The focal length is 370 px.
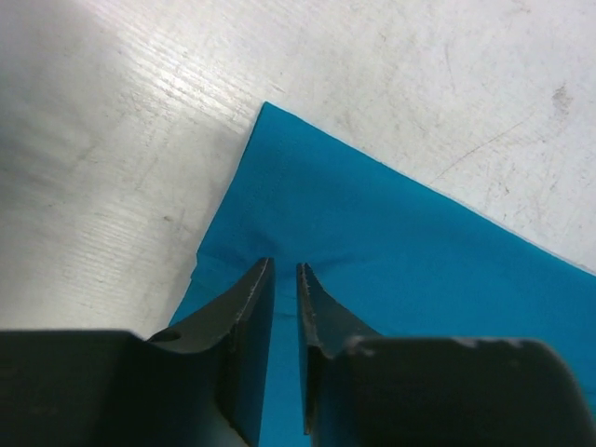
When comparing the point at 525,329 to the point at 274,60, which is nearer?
the point at 274,60

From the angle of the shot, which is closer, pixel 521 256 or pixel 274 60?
pixel 274 60

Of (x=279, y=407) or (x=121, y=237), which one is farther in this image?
(x=279, y=407)

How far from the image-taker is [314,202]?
0.641 ft

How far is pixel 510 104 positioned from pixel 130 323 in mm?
257

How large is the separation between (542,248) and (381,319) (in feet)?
0.446

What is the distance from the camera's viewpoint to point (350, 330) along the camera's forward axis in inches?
3.15

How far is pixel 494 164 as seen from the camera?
0.231m

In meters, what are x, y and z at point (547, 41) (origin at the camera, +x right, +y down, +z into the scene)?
(0.153, -0.113, 0.220)

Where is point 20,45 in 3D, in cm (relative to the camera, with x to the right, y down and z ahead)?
(-11.8, -7.8, 15.5)

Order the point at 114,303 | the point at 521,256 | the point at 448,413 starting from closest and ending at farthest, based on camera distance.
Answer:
the point at 448,413 < the point at 114,303 < the point at 521,256

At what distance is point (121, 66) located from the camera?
16.6 cm

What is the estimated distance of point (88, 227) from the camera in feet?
0.586

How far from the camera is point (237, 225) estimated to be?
0.193 m

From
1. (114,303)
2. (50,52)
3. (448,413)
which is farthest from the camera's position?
(114,303)

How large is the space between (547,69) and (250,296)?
0.239 m

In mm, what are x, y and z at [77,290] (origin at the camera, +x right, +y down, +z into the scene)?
(-111, 32, 184)

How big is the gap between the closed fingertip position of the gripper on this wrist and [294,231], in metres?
0.047

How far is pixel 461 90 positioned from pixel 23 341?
9.28 inches

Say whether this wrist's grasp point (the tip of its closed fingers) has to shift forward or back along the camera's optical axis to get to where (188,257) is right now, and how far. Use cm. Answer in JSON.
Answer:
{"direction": "forward", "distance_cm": 4.5}

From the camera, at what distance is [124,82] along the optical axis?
16.8cm

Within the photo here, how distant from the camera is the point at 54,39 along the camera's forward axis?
6.20 inches

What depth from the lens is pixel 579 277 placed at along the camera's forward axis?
0.881 feet

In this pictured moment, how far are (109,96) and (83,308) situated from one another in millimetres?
107

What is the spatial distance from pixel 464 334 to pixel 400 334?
5.0cm

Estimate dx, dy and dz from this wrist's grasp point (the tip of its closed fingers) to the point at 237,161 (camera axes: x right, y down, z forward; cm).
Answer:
(-2.5, -5.1, 4.0)

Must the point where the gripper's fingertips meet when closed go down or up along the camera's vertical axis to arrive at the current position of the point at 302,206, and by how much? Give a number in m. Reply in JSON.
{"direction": "up", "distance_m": 0.028}
